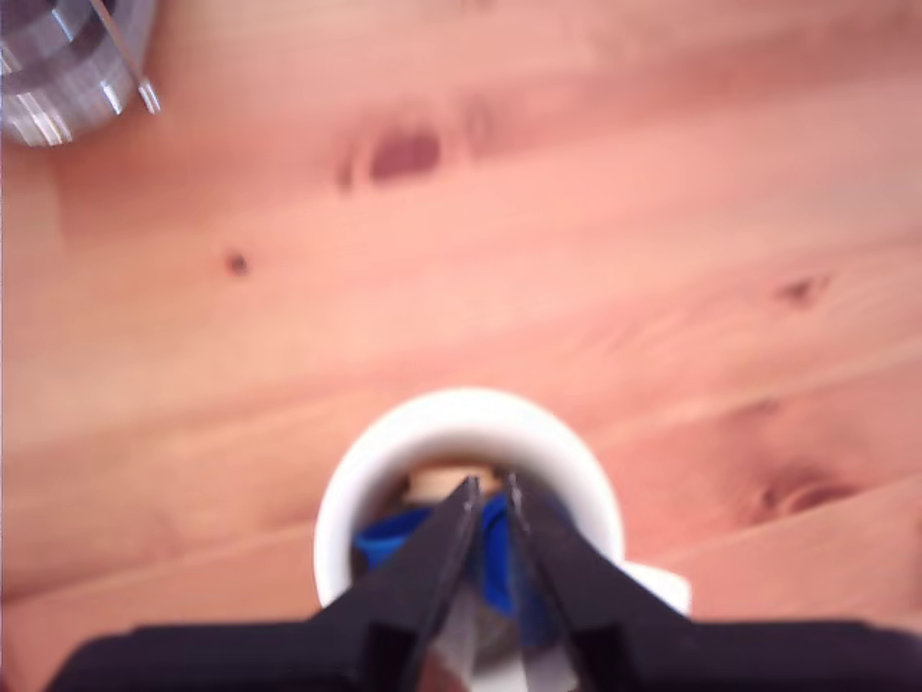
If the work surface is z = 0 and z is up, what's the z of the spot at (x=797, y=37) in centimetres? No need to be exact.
About 0 centimeters.

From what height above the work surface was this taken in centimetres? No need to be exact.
About 26 centimeters.

